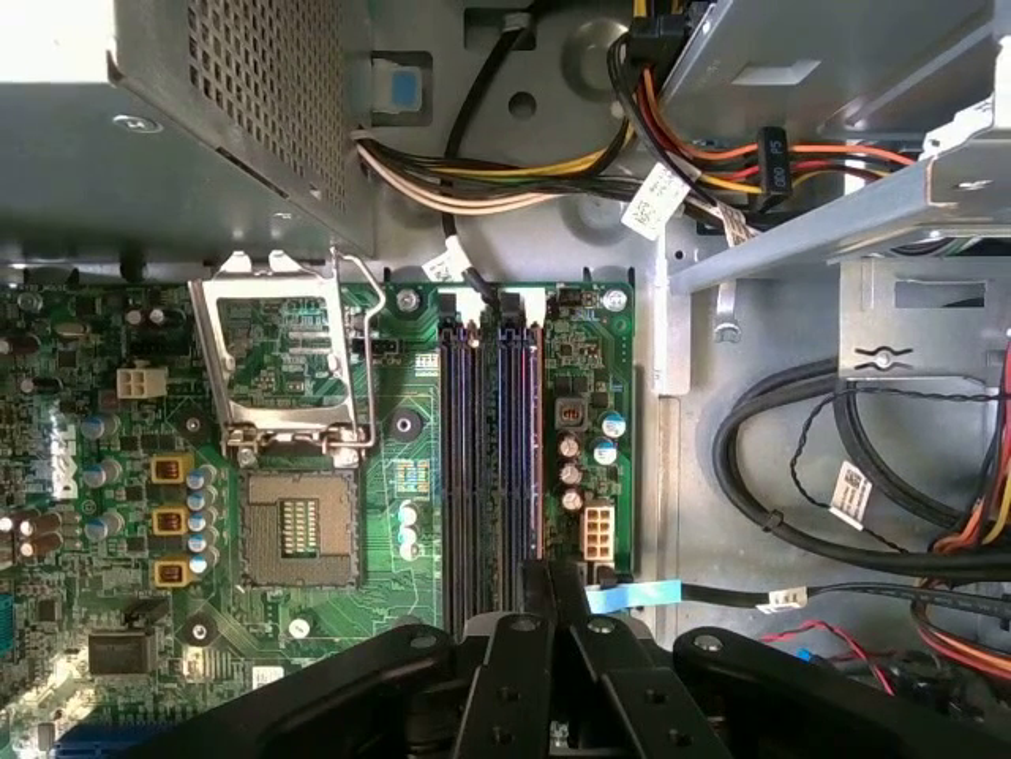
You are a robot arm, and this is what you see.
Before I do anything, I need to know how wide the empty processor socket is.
38 mm
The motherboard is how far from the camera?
220 mm
